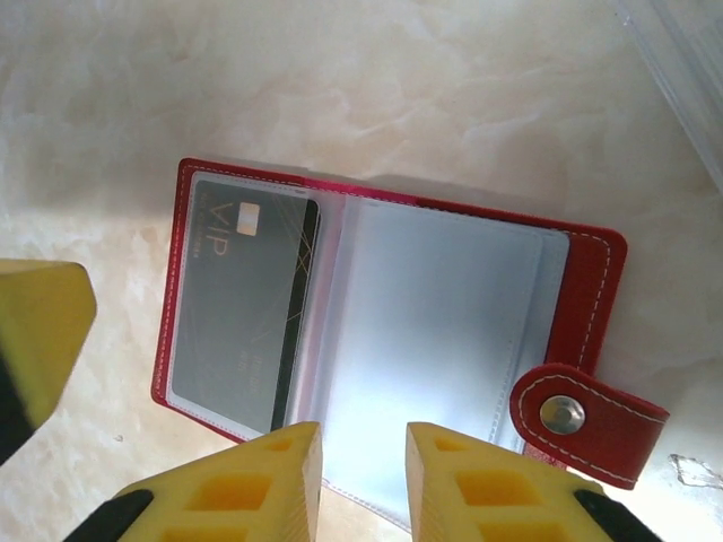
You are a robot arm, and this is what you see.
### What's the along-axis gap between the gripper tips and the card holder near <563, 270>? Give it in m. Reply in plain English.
The forward distance from the fingertips along the gripper's pointing direction to the card holder near <563, 270> is 0.040 meters.

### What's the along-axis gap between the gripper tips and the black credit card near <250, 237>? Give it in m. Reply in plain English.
The forward distance from the fingertips along the gripper's pointing direction to the black credit card near <250, 237> is 0.079 meters.

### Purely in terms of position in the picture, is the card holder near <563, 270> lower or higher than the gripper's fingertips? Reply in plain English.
In the picture, the card holder near <563, 270> appears higher than the gripper's fingertips.

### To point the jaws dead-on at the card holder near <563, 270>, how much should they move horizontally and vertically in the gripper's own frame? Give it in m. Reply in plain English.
Aligning the claw with the card holder near <563, 270> in gripper coordinates takes 0.054 meters to the right and 0.022 meters up.

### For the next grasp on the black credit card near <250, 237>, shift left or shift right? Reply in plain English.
The lateral correction needed for the black credit card near <250, 237> is to the left.

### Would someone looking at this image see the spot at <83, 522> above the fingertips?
No.

